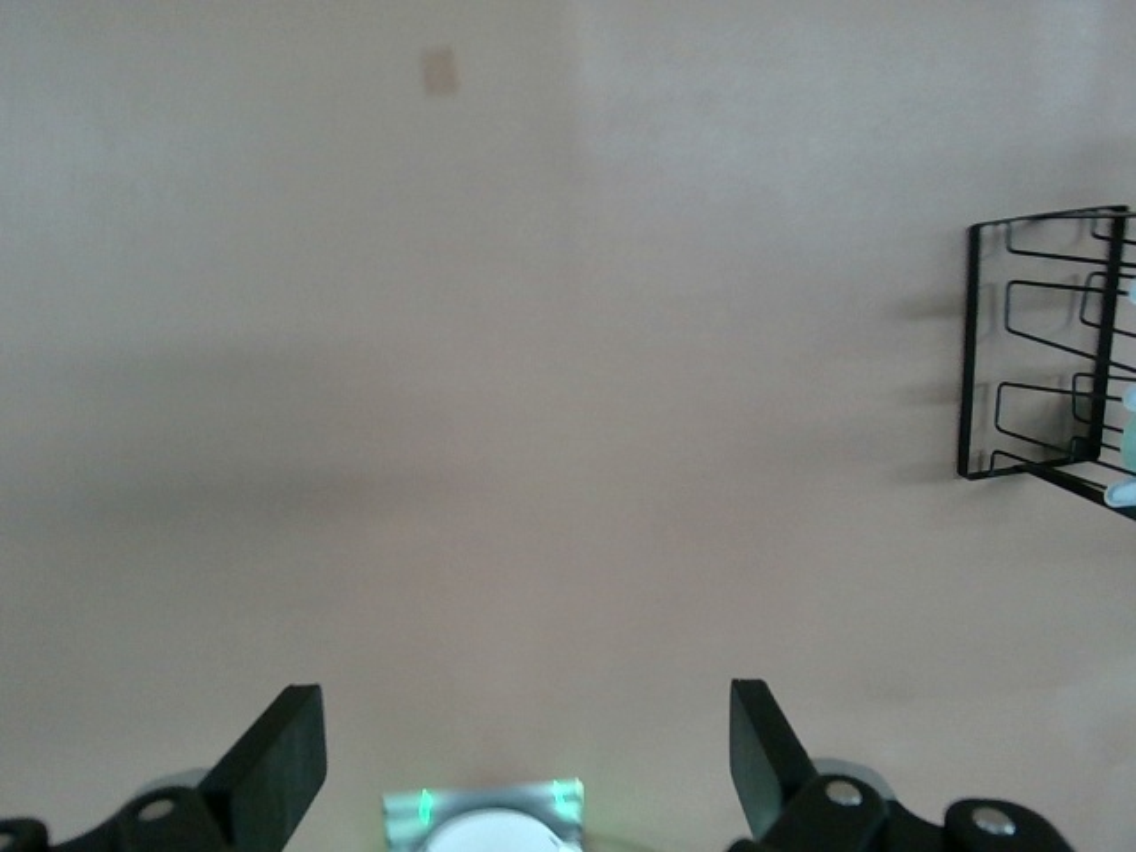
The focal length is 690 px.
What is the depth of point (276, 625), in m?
0.596
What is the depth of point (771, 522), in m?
0.619
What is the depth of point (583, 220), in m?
0.527
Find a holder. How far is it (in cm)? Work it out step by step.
Location: (1049, 347)
Endpoints: (1045, 213), (1045, 480)
Size in pixels = 480 − 213 = 267 px
True size ≈ 22.5 cm
Distance = focal length × true size ÷ size in pixels = 690 × 22.5 ÷ 267 = 58.1 cm
